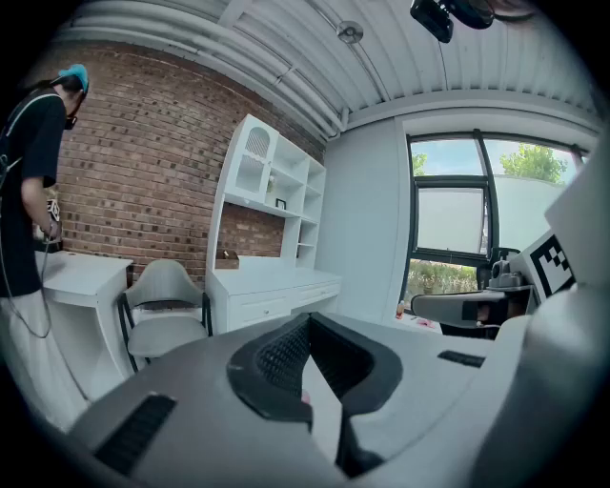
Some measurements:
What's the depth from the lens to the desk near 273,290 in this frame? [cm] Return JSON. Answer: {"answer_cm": 74.3}
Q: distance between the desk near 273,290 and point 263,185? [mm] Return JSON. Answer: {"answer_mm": 742}
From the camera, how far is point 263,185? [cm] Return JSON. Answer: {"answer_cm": 100.0}
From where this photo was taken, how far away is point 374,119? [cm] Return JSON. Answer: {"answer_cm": 141.7}
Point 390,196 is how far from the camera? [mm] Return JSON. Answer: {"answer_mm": 1346}
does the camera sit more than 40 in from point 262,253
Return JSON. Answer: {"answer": true}
